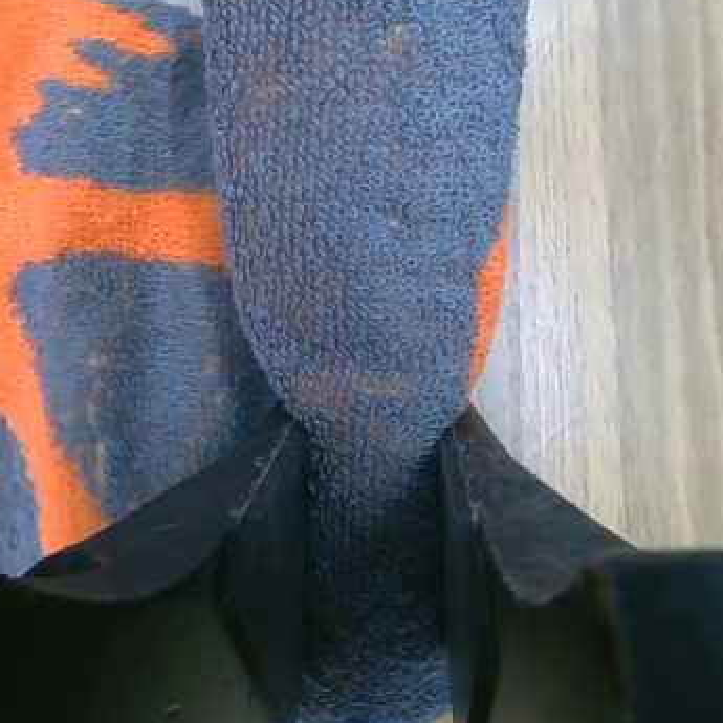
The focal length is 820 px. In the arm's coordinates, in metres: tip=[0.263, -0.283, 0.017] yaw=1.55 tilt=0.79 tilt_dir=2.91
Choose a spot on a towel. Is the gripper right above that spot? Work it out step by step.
Towel: pixel (51, 233)
Spot straight below the gripper: (376, 407)
Gap right in the picture ≈ -0.054 m
Gap up in the picture ≈ 0.032 m
Picture right, in the arm's axes = (cos(yaw), sin(yaw)) = (cos(1.55), sin(1.55)) = (0.021, 1.000)
Picture up, in the arm's axes = (-sin(yaw), cos(yaw)) = (-1.000, 0.021)
Move = gap right × picture right + gap up × picture up = -0.054 × (0.021, 1.000) + 0.032 × (-1.000, 0.021) = (-0.033, -0.053) m
Target = tip + move = (0.263, -0.283) + (-0.033, -0.053) = (0.230, -0.336) m
Distance to move = √((-0.033)² + (-0.053)²) = 0.062 m
Lined up (within 0.02 m)? 0.062 ≥ 0.02, so no
